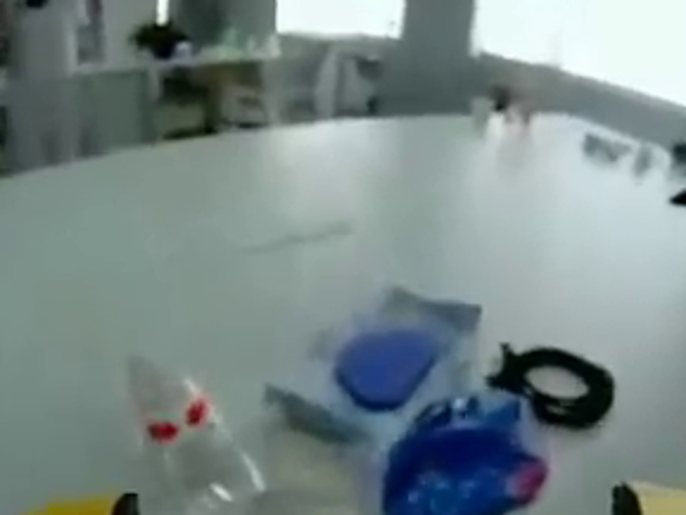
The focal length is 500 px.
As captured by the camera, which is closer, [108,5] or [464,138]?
[464,138]

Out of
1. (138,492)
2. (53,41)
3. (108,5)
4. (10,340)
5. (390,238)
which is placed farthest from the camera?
(108,5)

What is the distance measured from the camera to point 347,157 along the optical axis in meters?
1.038

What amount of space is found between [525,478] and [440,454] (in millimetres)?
66

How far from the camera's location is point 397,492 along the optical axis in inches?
11.89

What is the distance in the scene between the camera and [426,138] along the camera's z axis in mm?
1251

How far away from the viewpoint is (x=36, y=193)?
0.806 meters

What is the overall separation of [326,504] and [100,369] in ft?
0.904

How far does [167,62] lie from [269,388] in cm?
319.2

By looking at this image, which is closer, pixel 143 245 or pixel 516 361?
pixel 516 361

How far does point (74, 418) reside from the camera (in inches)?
13.99

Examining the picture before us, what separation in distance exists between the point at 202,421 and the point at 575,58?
2.673 meters

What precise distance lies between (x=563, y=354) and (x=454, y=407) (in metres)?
0.144

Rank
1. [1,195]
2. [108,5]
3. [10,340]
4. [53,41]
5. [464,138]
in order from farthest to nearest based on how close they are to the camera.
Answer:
[108,5]
[53,41]
[464,138]
[1,195]
[10,340]

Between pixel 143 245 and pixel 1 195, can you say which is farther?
pixel 1 195

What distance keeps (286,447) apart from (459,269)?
0.353m

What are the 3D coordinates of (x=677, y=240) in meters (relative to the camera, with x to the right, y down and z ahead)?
(0.622, -0.038, 0.794)

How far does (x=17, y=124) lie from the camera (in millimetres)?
1120

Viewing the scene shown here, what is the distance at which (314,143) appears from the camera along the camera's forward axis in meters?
1.140

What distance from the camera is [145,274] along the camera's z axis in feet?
1.864

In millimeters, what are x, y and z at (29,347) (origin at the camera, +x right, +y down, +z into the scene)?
(-313, 86, 428)

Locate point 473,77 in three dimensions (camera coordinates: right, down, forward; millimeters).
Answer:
(786, -1106, 2874)

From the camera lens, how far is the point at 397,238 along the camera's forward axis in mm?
699
